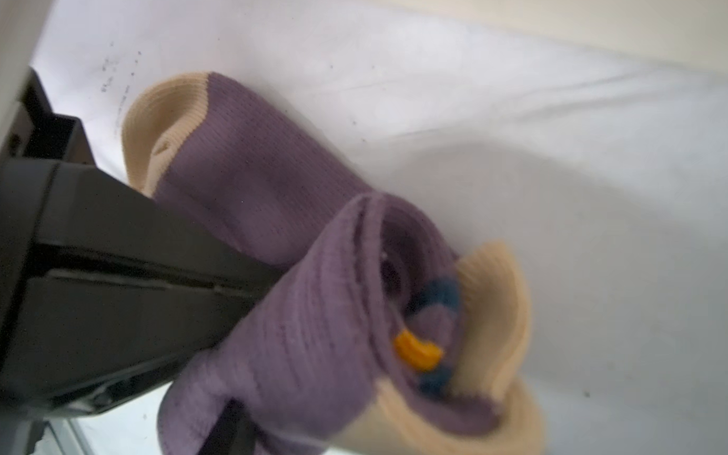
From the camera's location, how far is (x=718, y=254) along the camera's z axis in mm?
82

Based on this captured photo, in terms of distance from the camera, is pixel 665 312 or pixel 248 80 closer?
pixel 665 312

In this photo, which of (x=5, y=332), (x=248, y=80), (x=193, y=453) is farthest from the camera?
(x=248, y=80)

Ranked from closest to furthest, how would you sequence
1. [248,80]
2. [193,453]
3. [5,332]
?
[5,332] < [193,453] < [248,80]

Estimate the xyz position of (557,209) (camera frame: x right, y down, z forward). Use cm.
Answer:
(4.5, -0.5, 9.2)

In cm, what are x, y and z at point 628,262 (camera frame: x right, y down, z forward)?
(5.6, 0.6, 8.8)

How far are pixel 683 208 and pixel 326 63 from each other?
0.094 meters

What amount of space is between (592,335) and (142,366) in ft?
0.331

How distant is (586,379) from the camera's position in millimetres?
95

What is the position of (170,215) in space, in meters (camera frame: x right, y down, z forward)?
(-0.049, -0.003, 0.083)

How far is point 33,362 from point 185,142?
0.277ft

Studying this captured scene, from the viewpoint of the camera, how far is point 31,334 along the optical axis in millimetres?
59

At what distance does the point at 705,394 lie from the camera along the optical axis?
86 mm

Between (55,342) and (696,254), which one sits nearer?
(55,342)

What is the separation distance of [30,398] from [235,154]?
0.082 m

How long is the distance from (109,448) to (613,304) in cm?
26.6

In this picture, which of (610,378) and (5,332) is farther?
(610,378)

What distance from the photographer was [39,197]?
6.7 cm

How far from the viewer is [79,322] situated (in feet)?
0.212

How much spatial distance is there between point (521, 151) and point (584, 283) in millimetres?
32

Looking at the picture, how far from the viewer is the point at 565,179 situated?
3.54 inches

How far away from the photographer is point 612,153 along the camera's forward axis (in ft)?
0.281

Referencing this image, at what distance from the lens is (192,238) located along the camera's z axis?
0.279ft
